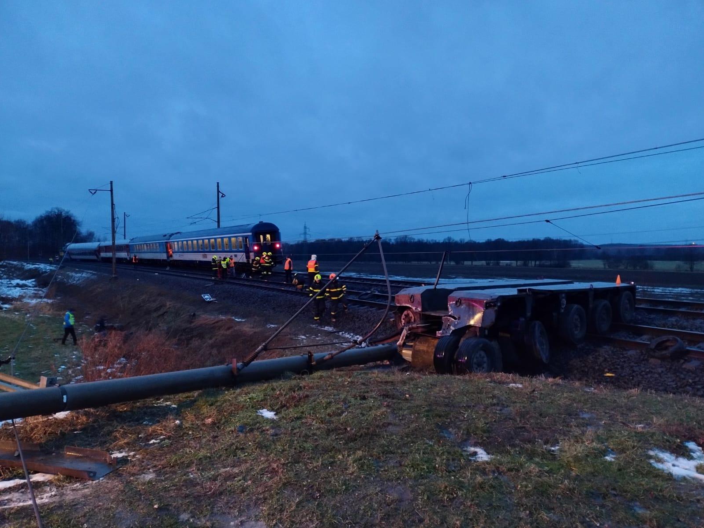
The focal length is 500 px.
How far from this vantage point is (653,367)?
30.9 feet

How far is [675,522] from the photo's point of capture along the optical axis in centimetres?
301

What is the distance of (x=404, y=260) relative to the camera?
44.1m

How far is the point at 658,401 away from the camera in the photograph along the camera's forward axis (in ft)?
19.6

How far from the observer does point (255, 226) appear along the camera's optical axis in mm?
29969

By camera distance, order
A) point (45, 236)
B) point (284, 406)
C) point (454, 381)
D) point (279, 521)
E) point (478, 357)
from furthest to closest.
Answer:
point (45, 236), point (478, 357), point (454, 381), point (284, 406), point (279, 521)

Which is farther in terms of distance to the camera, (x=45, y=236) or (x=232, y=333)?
(x=45, y=236)

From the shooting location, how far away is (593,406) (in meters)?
5.51

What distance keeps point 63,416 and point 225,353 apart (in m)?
8.59

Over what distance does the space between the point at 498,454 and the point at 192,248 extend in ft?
116

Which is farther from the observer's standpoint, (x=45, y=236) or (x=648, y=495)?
(x=45, y=236)

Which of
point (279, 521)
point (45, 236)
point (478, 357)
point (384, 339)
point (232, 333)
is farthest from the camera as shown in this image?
point (45, 236)

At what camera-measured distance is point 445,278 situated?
25.1 m

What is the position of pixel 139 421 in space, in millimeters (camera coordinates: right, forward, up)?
(-2175, 5129, -1613)

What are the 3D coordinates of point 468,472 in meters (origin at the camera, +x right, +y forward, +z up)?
(0.85, 3.63, -1.51)

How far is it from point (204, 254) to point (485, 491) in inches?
1330

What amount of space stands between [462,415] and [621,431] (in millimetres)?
1410

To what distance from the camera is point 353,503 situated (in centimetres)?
327

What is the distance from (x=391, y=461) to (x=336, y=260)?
43.9m

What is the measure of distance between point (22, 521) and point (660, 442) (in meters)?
4.81

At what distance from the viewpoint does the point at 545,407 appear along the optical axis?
530cm

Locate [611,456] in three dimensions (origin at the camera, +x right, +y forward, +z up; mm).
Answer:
(2064, 3990, -1533)

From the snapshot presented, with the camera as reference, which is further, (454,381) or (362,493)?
(454,381)
